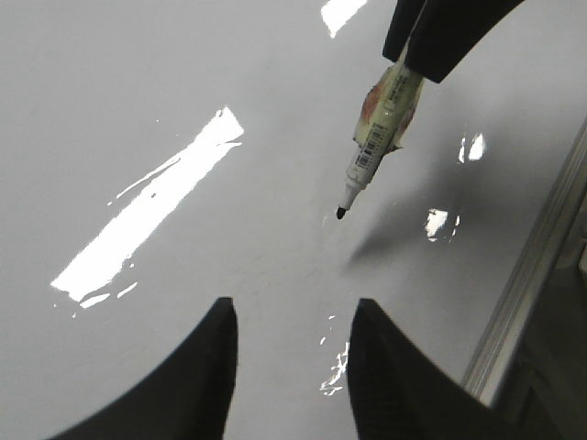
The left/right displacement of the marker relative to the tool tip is 4.9 centimetres to the right.
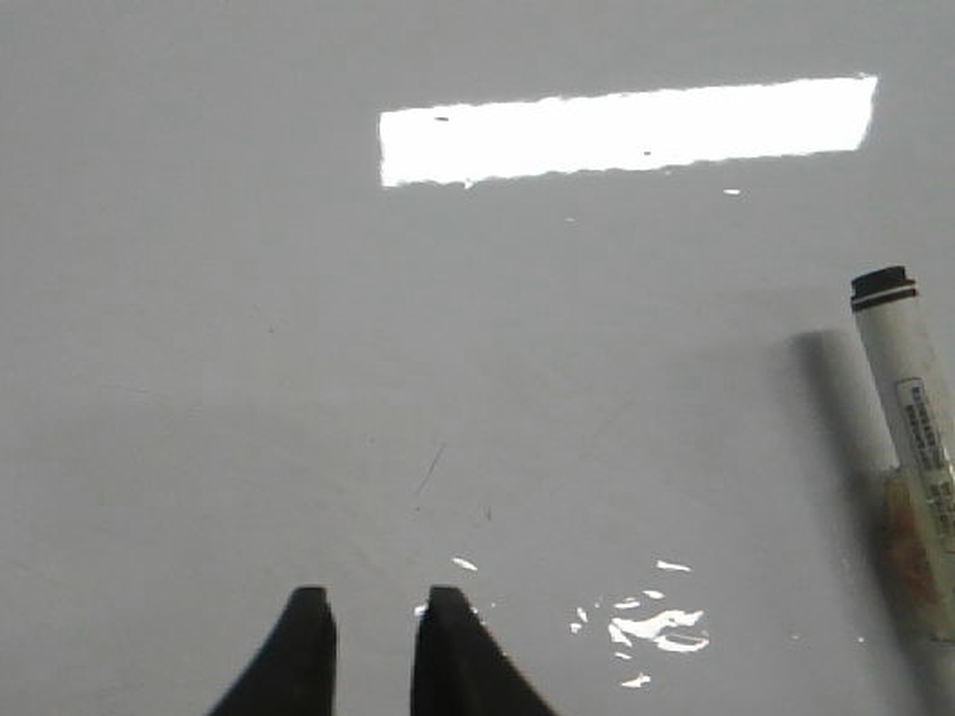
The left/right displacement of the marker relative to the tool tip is 13.5 centimetres to the right.
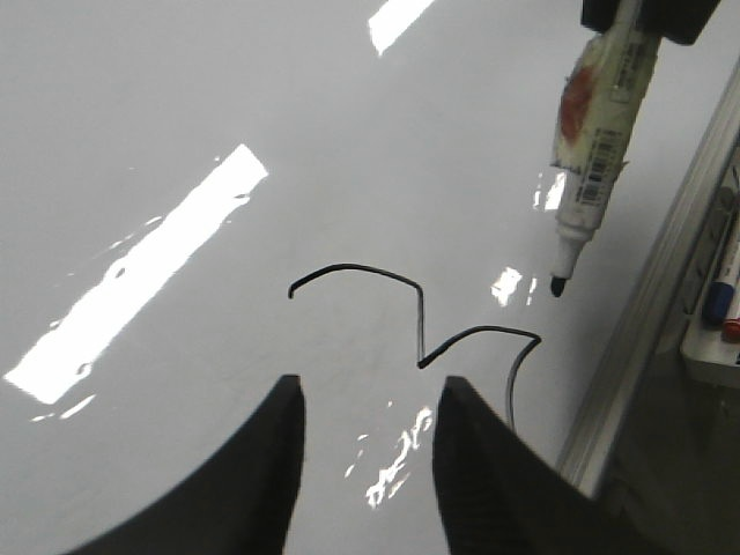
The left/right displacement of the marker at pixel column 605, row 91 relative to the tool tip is 7.4 centimetres to the right.
